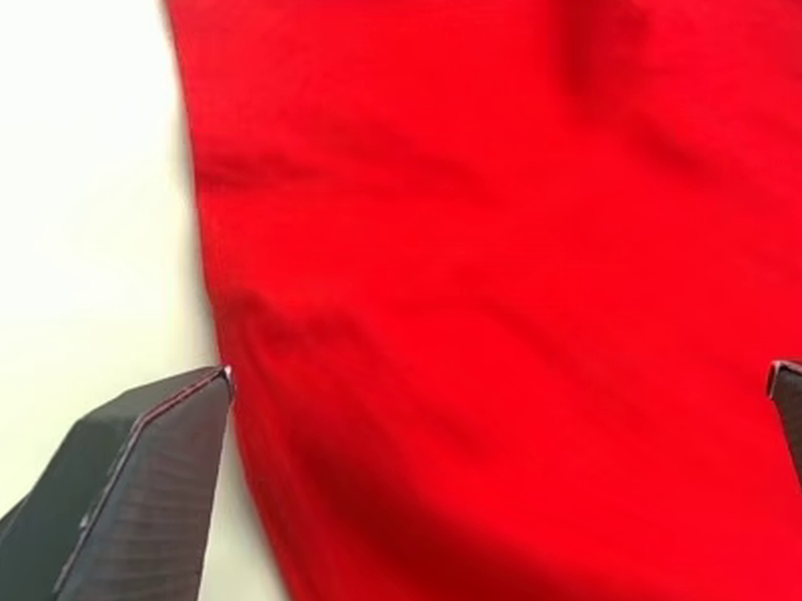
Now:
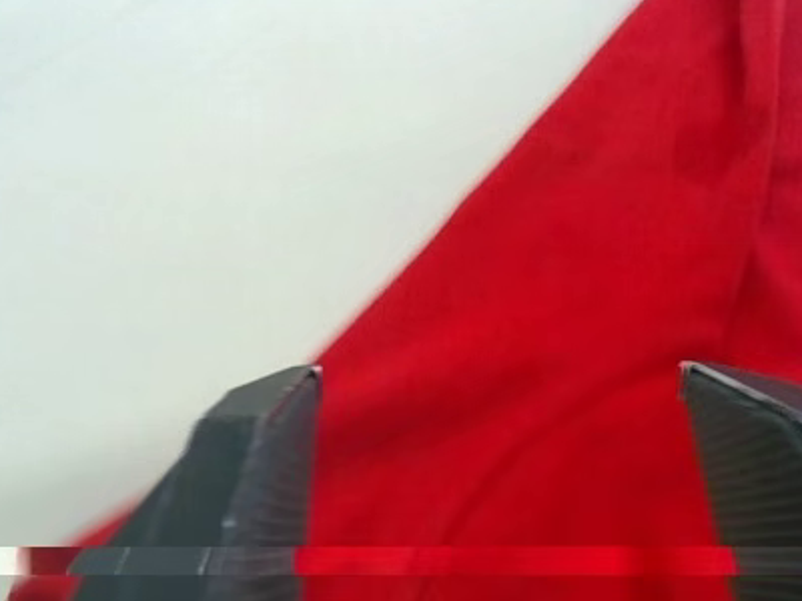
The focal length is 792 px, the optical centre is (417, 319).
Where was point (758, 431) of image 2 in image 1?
on the gripper
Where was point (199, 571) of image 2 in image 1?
on the gripper
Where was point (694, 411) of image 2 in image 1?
on the gripper
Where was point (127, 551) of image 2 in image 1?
on the gripper
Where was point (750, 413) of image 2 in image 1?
on the gripper
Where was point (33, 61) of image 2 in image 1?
out of view
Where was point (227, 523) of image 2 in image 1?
on the gripper
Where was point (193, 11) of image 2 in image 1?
out of view
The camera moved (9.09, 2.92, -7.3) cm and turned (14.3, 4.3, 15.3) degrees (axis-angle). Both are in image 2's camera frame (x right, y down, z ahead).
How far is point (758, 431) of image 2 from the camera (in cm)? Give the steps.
Same point in image 1: it moves with the camera, so can't triangulate
Depth ≈ 8.1 cm
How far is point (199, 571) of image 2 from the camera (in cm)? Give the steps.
Same point in image 1: it moves with the camera, so can't triangulate
Depth ≈ 6.3 cm
